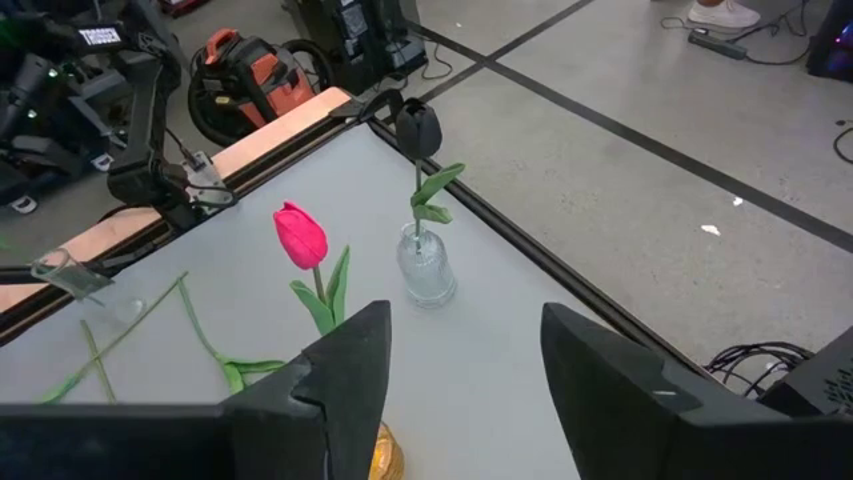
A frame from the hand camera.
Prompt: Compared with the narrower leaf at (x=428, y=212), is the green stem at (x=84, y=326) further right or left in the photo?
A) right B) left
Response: B)

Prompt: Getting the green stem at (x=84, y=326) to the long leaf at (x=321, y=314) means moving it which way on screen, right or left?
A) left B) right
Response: B)

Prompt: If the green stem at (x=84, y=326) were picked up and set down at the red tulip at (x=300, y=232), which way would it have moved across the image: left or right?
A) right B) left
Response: A)

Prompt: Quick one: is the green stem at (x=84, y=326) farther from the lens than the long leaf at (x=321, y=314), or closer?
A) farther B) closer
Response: A)

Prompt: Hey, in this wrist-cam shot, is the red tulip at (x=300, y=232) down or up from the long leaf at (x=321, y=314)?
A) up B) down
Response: A)

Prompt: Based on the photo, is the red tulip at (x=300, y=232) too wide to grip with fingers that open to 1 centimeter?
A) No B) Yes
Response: B)

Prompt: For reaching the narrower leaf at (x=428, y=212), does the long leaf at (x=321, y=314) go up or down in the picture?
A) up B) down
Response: A)

